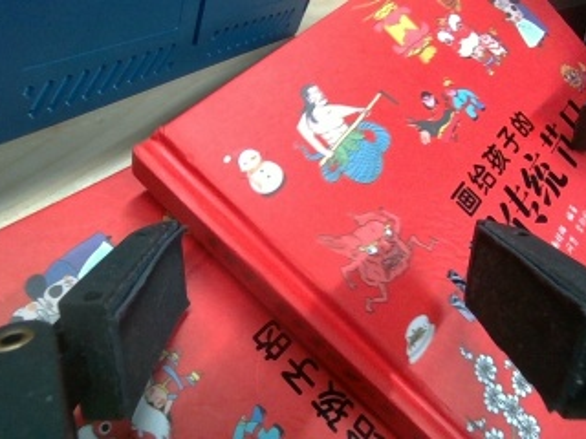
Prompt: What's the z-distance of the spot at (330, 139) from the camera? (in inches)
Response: 4 in or so.

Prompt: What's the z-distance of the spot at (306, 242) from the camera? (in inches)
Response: 4 in or so.

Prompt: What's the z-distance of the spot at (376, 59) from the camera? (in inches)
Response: 5 in or so.

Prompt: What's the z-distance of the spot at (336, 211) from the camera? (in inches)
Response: 4 in or so.

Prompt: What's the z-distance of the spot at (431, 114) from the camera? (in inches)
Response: 5 in or so.

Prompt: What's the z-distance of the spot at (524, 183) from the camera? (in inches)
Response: 5 in or so.

